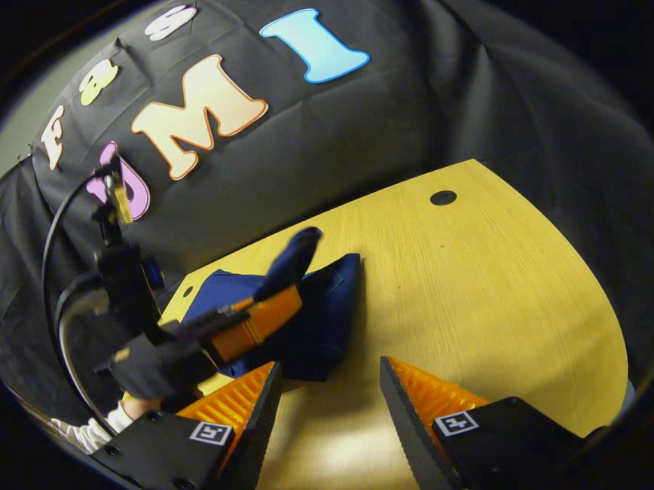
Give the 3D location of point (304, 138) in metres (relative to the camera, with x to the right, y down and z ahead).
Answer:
(-0.054, -0.290, 0.525)

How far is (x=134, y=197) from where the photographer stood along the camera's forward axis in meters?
0.628

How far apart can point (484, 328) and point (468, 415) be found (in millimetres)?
205

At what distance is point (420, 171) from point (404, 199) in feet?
0.398

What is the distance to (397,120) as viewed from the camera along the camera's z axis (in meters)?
0.467

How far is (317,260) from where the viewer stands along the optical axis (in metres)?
0.514

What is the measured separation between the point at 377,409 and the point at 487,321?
172mm

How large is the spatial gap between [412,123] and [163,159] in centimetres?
69.3

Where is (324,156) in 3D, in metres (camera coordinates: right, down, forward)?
(-0.006, -0.248, 0.556)

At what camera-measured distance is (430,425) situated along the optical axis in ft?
0.212

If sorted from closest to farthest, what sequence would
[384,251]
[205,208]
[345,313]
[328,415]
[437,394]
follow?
[437,394], [328,415], [345,313], [384,251], [205,208]

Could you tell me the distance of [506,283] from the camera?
0.794 feet

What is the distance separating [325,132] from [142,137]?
1.845ft

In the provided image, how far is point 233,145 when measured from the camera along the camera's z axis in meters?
0.545

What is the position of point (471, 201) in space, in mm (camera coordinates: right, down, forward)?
(278, -101, 401)

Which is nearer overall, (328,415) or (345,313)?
(328,415)

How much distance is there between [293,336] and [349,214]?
0.391 m

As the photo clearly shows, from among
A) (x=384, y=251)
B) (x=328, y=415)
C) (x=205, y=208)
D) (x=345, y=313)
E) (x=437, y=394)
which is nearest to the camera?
(x=437, y=394)

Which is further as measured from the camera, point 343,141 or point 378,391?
point 343,141

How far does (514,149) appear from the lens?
461mm

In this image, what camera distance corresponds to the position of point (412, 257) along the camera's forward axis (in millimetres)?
375

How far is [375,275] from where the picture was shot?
0.389 metres

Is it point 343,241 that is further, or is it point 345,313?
point 343,241
